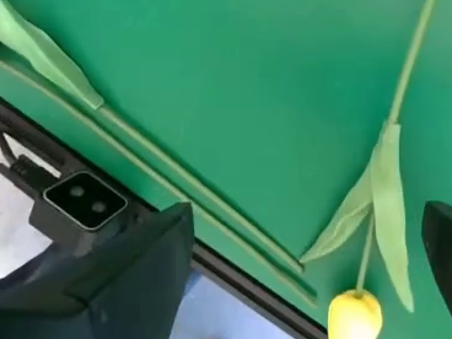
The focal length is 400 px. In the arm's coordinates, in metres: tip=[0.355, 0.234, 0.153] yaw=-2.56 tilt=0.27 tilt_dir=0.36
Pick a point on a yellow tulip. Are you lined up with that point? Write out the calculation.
Yellow tulip: at (353, 323)
Spot straight below the gripper: (357, 107)
Gap right in the picture ≈ 0.008 m
Gap up in the picture ≈ -0.138 m
Picture right, in the arm's axes = (cos(yaw), sin(yaw)) = (cos(-2.56), sin(-2.56)) = (-0.836, -0.549)
Picture up, in the arm's axes = (-sin(yaw), cos(yaw)) = (0.549, -0.836)
Move = gap right · picture right + gap up · picture up = 0.008 · (-0.836, -0.549) + (-0.138) · (0.549, -0.836) = (-0.082, 0.111) m
Target = tip + move = (0.355, 0.234) + (-0.082, 0.111) = (0.273, 0.345) m
Distance to move = √((-0.082)² + 0.111²) = 0.138 m
Lined up (within 0.02 m)? 0.138 ≥ 0.02, so no
